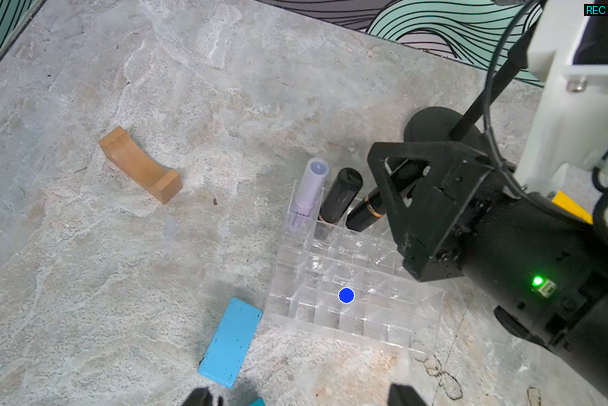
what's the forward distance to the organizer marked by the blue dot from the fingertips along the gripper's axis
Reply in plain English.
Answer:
0.183 m forward.
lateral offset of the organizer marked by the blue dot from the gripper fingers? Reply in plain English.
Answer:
0.042 m to the right.
